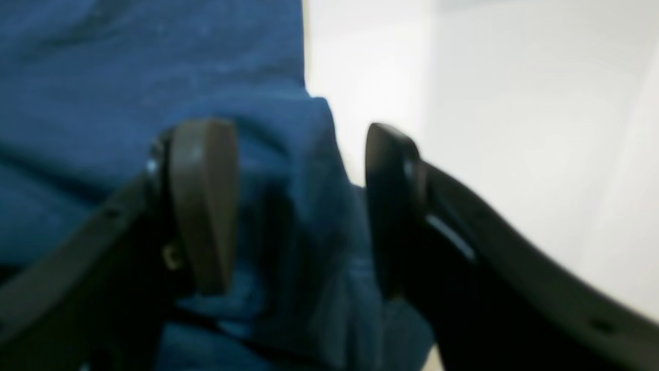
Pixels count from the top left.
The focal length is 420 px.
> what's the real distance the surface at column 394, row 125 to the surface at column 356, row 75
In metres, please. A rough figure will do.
0.03m
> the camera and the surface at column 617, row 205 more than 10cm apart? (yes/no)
yes
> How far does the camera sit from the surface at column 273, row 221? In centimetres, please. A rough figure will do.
15cm
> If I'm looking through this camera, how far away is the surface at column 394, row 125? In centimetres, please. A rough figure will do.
19cm
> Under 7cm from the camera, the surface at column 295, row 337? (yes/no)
no
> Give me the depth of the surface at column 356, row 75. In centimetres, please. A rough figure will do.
19cm
